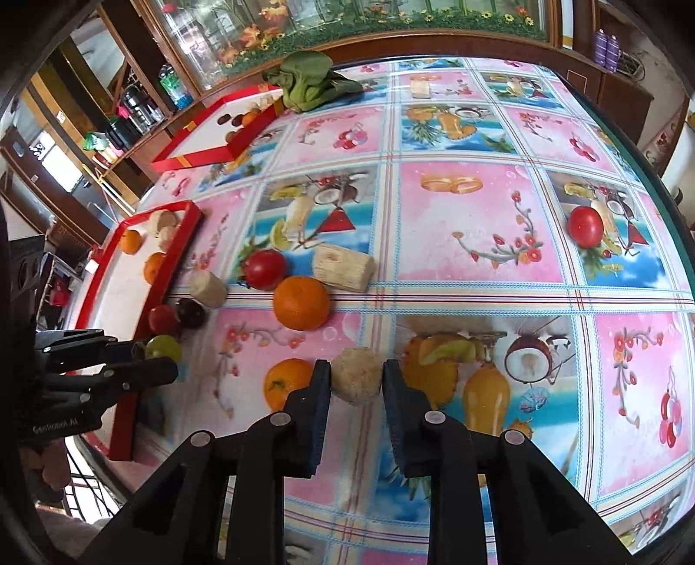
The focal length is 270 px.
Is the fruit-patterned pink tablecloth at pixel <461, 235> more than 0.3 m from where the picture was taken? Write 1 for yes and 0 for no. 0
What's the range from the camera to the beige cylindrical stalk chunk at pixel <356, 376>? The depth is 11.2 cm.
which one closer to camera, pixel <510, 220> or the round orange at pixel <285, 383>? Should be the round orange at pixel <285, 383>.
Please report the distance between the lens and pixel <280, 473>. 6.1 cm from the camera.
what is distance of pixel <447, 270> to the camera That's 17.3 cm.
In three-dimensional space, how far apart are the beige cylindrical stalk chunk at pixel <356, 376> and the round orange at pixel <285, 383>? Approximately 4.5 cm.
